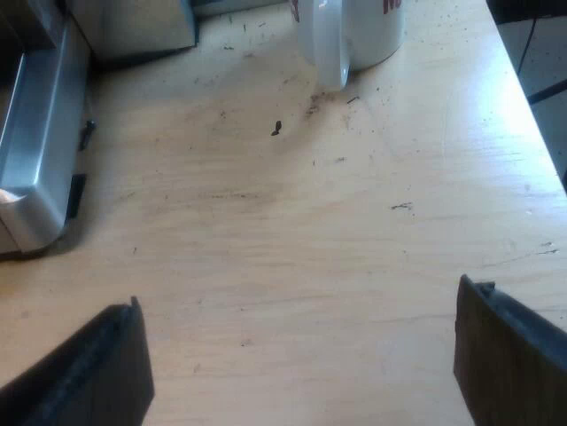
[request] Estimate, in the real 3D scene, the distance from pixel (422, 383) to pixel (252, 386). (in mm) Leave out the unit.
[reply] 84
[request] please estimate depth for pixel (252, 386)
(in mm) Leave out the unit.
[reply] 276
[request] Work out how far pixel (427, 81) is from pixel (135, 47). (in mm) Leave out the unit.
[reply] 223
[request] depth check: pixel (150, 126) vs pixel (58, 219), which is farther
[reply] pixel (150, 126)
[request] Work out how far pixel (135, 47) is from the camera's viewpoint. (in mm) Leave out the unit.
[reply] 421
